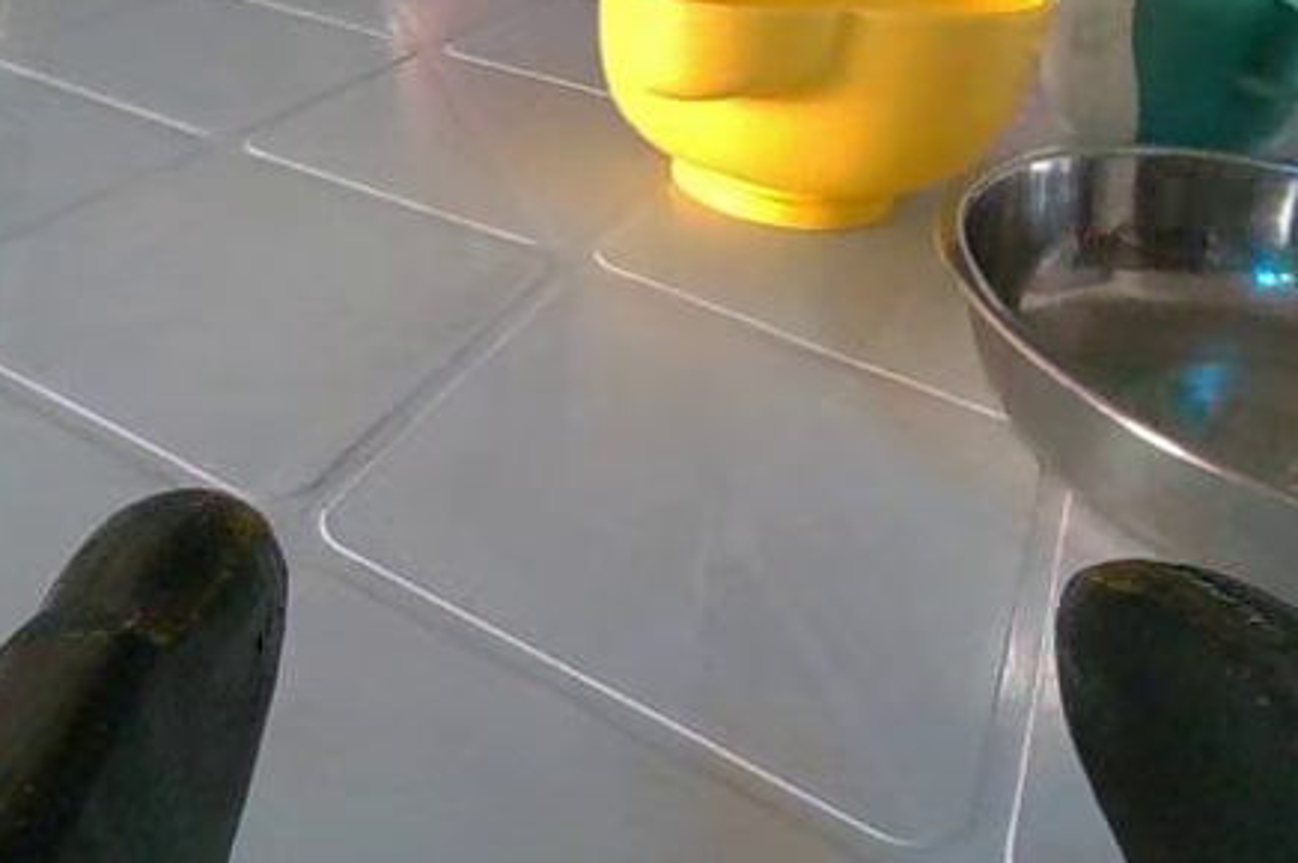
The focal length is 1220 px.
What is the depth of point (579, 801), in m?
0.147
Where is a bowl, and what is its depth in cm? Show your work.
Location: (823, 55)
Edges: (600, 58), (1028, 83)
Apparent size = sqrt((1028 - 600)**2 + (83 - 58)**2) = 429 px
Real size ~ 9.5 cm
Distance = focal length * real size / apparent size = 1220 * 9.5 / 429 = 27.0 cm
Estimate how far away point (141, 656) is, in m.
0.073
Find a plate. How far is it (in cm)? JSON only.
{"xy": [1266, 367], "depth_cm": 25.1}
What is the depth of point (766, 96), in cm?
25.7
